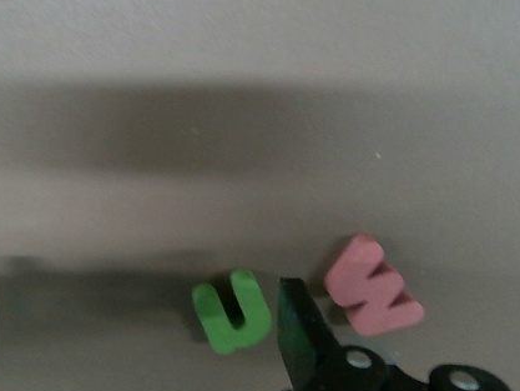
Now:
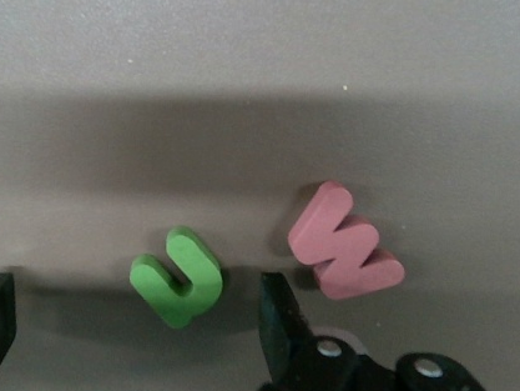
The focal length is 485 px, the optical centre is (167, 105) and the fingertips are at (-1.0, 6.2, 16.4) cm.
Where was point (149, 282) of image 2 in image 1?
[209, 309]
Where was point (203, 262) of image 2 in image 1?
[260, 304]
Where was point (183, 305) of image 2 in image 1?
[233, 336]
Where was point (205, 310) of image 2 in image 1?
[251, 343]
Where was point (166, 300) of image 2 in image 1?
[220, 328]
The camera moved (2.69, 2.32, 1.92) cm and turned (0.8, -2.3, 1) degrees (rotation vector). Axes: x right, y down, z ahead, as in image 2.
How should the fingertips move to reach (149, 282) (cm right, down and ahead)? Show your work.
Same point in image 1: (209, 309)
Lens distortion: small
Corrected for the turn = (209, 309) rotated by (-0.8, 2.3, -1) degrees = (233, 317)
Disparity in x = 233 − 149 = 84 px
Pixels from centre = 233 − 167 = 66 px
Depth = (focal length × move right − pixels from centre × move ahead) / disparity = (485 × 2.69 − 66 × 1.92) / 84 = (1304.65 − 126.72) / 84 = 1177.93 / 84 = 14.0 cm
Right of the camera = (x − centre x) × depth / focal length = (149 − 167) × 14.0 / 485 = -0.5 cm
Down from the camera = (y − centre y) × depth / focal length = (282 − 105) × 14.0 / 485 = 5.1 cm
From the fingertips = (right, down, depth) − fingertips = (-0.5, 5.1, 14.0) − (-1.0, 6.2, 16.4) = (0.5, -1.1, -2.4) cm
Would the fingertips close on that exact spot? maybe
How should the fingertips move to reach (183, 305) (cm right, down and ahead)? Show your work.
Same point in image 1: (233, 336)
Lens distortion: small
Corrected for the turn = (233, 336) rotated by (-0.8, 2.3, -1) degrees = (258, 345)
Disparity in x = 258 − 183 = 75 px
Pixels from centre = 258 − 167 = 91 px
Depth = (focal length × move right − pixels from centre × move ahead) / disparity = (485 × 2.69 − 91 × 1.92) / 75 = (1304.65 − 174.72) / 75 = 1129.93 / 75 = 15.1 cm
Right of the camera = (x − centre x) × depth / focal length = (183 − 167) × 15.1 / 485 = 0.5 cm
Down from the camera = (y − centre y) × depth / focal length = (305 − 105) × 15.1 / 485 = 6.2 cm
From the fingertips = (right, down, depth) − fingertips = (0.5, 6.2, 15.1) − (-1.0, 6.2, 16.4) = (1.5, 0.0, -1.3) cm
Would the fingertips close on that exact spot? yes
